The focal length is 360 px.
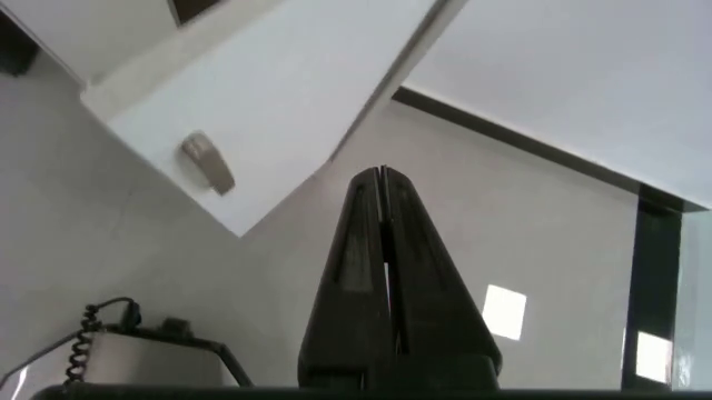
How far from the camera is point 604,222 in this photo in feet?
3.82

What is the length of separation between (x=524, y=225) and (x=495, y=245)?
119 millimetres

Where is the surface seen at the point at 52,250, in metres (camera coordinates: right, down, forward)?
(-0.729, 0.129, 0.882)

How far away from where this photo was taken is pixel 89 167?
93.6 cm

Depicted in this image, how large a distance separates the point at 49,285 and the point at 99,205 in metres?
0.21

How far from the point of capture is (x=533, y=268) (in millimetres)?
1102

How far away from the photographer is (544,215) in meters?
1.14

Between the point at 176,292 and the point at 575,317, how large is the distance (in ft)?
3.77

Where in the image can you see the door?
(278, 100)

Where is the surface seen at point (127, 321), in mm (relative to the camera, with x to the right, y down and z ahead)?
(-528, 292, 851)

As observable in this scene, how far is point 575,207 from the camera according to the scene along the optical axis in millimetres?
1154

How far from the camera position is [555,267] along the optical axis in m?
1.12

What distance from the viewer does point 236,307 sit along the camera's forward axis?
93.9 cm

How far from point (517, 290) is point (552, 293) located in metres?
0.12

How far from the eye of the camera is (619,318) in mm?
1129
